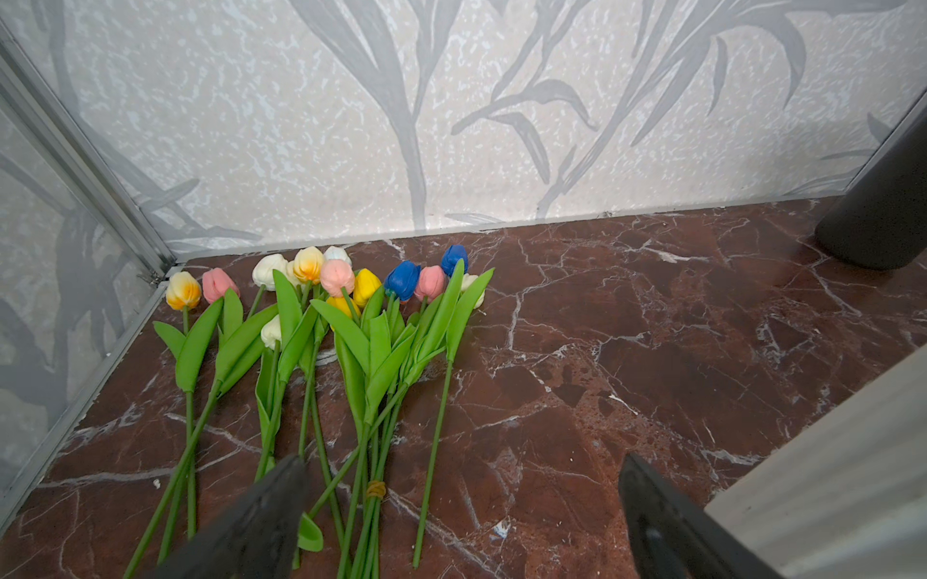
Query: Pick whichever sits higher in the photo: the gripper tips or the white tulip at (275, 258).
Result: The white tulip at (275, 258).
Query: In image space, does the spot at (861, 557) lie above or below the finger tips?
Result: Below.
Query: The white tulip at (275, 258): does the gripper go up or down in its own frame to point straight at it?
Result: Down.
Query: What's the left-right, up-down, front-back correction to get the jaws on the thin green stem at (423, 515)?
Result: 1.1 inches to the left; 6.4 inches down; 3.4 inches forward.
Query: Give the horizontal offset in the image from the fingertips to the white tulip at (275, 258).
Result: 9.1 inches to the left.
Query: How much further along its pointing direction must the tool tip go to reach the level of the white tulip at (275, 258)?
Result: 12.8 inches.
